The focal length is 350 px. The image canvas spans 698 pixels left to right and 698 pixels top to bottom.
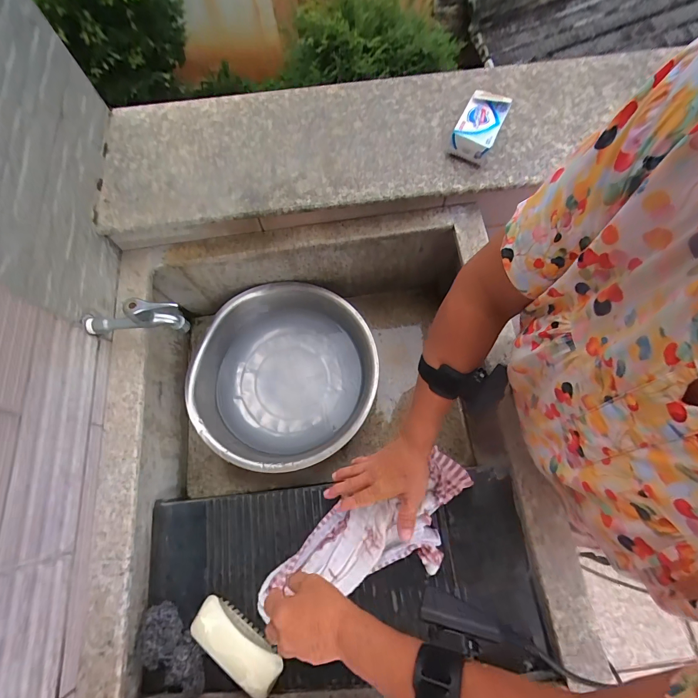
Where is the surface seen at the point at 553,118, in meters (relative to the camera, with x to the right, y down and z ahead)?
(0.326, -0.367, 0.561)

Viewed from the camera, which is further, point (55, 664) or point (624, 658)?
point (624, 658)

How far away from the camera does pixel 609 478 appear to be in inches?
10.00

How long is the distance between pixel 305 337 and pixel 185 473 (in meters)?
0.343

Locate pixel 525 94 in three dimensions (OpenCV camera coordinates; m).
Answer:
(0.289, -0.417, 0.575)

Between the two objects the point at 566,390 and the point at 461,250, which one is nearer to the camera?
the point at 566,390

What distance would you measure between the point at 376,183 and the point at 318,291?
0.227 m

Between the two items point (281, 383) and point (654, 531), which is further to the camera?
point (281, 383)

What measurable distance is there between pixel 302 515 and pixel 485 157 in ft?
1.989

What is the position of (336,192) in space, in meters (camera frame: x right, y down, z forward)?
(-0.018, -0.240, 0.538)

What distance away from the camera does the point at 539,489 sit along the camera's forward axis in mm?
443

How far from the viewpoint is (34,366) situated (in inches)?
15.74

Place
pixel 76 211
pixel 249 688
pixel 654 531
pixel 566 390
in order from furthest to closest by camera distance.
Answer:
1. pixel 76 211
2. pixel 249 688
3. pixel 566 390
4. pixel 654 531

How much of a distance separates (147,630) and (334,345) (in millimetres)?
516

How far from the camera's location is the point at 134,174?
0.547 metres

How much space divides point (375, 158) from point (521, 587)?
25.03 inches

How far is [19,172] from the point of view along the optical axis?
1.326 ft

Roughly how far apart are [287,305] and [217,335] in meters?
0.144

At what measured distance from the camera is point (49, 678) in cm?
37.2

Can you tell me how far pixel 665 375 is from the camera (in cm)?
20.6

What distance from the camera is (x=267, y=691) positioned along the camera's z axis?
436mm

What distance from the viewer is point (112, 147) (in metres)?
0.556

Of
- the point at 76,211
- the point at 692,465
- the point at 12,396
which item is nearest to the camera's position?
the point at 692,465
